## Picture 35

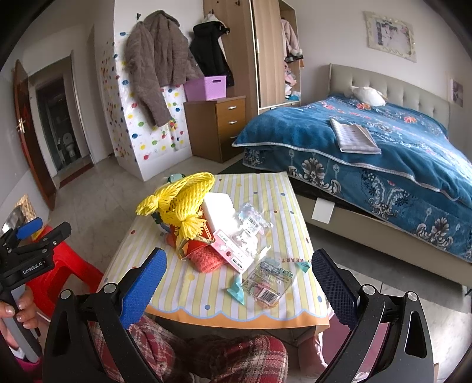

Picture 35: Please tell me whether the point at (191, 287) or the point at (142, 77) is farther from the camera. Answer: The point at (142, 77)
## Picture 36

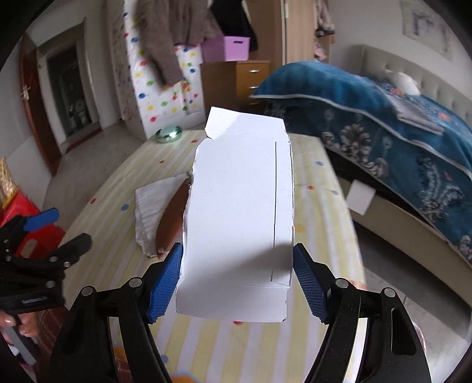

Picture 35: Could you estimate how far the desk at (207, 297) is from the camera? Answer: About 0.28 meters
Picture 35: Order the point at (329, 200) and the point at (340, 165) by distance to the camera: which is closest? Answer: The point at (340, 165)
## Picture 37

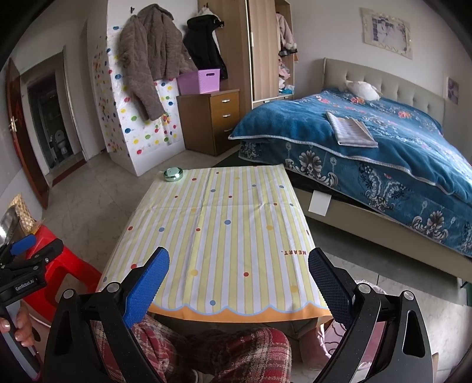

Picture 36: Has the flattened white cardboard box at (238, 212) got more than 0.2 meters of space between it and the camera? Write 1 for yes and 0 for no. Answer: 0
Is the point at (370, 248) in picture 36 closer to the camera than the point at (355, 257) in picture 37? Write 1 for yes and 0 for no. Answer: 1
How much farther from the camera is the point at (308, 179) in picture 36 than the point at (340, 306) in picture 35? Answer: 0.21 meters
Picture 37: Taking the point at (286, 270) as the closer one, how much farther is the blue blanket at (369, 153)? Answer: About 0.15 meters
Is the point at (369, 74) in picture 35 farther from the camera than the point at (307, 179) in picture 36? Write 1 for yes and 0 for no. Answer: 1
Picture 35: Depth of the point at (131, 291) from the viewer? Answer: About 0.07 meters
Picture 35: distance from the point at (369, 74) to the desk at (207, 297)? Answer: About 2.65 meters
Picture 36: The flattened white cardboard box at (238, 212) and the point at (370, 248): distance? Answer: About 0.76 meters
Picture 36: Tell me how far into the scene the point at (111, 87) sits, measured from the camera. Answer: About 1.80 meters
